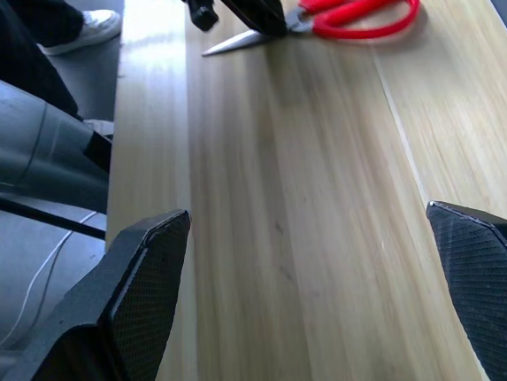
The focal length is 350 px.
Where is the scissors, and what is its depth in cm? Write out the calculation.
Location: (342, 6)
Edges: (291, 11), (418, 11)
Span in pixels = 418 - 291 = 127 px
Actual span ≈ 9.4 cm
Distance = focal length * actual span / span in pixels = 350 * 9.4 / 127 = 25.9 cm
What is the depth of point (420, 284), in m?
0.180
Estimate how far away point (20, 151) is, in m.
0.315
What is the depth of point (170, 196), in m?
0.218
